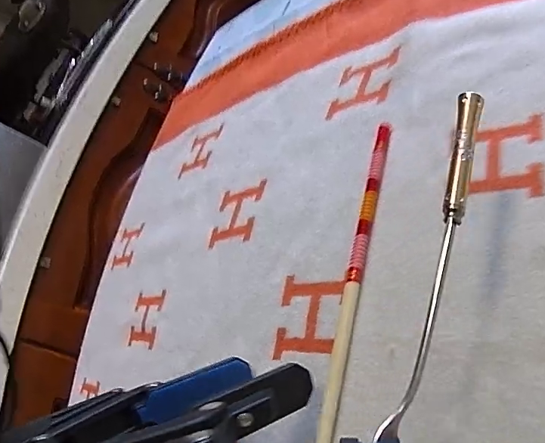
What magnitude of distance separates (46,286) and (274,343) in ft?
1.276

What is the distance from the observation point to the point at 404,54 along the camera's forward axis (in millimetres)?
265

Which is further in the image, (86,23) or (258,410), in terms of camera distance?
(86,23)

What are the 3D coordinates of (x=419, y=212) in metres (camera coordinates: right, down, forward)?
(0.064, -0.005, 0.199)

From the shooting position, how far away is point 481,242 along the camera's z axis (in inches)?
6.66

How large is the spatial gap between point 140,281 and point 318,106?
0.660 feet

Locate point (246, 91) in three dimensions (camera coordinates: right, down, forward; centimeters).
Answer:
(-2.6, -11.5, 39.9)

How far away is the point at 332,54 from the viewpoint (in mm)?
324

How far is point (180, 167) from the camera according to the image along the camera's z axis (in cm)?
42.4

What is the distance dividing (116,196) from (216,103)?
9.15 inches

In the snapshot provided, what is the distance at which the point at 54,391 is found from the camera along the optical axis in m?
0.483

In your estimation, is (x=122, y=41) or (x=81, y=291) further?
(x=122, y=41)

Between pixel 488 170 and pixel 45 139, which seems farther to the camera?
pixel 45 139

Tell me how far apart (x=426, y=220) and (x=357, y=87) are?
122 millimetres

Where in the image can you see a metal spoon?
[433,292]

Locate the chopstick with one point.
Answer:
[357,264]

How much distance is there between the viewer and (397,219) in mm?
206

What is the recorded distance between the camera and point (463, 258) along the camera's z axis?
171 millimetres

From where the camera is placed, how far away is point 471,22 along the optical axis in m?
0.238
